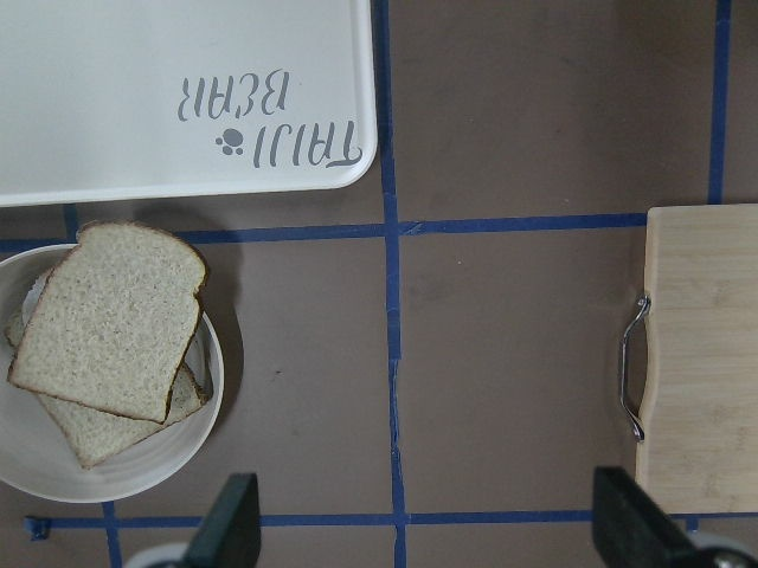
The tray at pixel <135, 99> - up or down from the tool axis in the wrist image? The gripper should go up.
vertical distance from gripper axis to the bread at pixel <111, 326> (end-effector frame)? Nudge it 0.7cm up.
Please estimate the fingertips' distance from the plate at pixel <38, 460>. Roughly 42.0cm.
Where is the bread at pixel <111, 326> left-right relative to the gripper fingers, and how far? Approximately 20.4cm to the left.
How far must the end effector move forward until its tips are level with the bread at pixel <111, 326>? Something like 23.1cm.
how much left or right till im lined up with the tray at pixel <135, 99> Around 19.3cm to the left.
